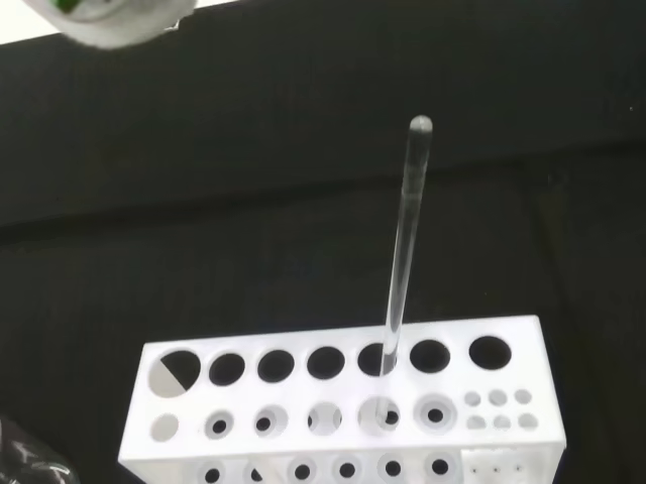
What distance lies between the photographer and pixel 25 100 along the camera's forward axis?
0.700m

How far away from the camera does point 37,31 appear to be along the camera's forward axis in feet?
2.579

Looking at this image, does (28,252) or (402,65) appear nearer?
(28,252)

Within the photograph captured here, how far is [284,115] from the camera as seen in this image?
60.9 cm

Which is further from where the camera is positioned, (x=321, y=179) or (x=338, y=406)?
(x=321, y=179)

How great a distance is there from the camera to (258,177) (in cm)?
56.1

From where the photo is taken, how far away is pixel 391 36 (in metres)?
0.660

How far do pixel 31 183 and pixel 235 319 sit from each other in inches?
11.18

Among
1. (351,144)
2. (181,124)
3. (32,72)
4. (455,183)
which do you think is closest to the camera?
(455,183)

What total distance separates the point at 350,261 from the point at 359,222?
0.040 meters

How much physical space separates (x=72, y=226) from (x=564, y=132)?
1.451 ft

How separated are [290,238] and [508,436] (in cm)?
26.0

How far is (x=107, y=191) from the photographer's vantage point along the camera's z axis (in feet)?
1.912

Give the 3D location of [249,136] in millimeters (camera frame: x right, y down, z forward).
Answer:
(-74, -103, 598)

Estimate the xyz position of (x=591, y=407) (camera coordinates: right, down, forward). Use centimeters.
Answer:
(16.5, 10.3, 38.6)

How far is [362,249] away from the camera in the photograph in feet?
1.609

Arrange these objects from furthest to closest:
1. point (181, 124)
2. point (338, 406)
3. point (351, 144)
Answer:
point (181, 124), point (351, 144), point (338, 406)

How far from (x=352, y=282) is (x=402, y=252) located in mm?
214

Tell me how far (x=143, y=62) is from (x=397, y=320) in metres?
0.534

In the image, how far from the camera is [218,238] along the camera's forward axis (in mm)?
523

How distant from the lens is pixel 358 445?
1.011ft

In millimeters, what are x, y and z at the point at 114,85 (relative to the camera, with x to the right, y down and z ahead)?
(-235, -175, 690)

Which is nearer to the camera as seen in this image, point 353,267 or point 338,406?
point 338,406
